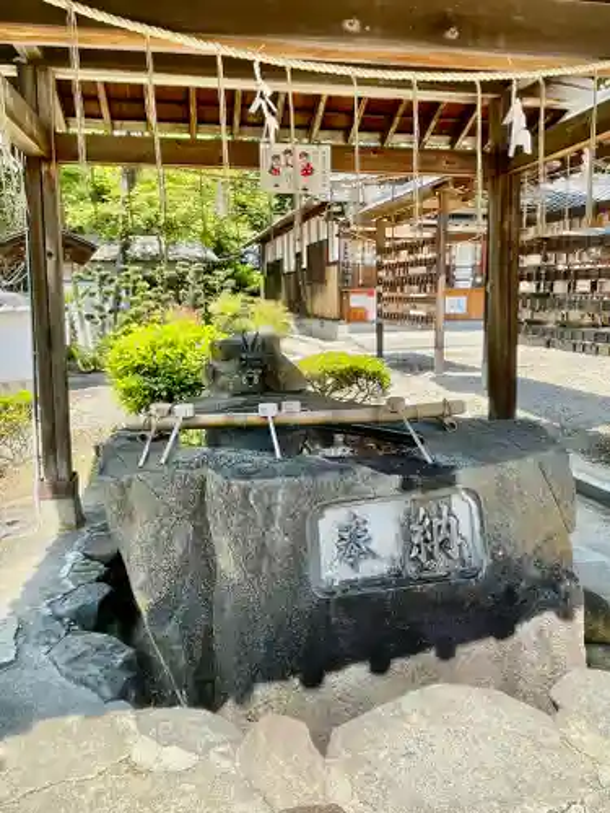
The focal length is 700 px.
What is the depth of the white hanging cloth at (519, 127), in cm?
370.9
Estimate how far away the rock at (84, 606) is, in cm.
394.5
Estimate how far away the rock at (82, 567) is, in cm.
445.7
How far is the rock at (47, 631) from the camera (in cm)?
365.4
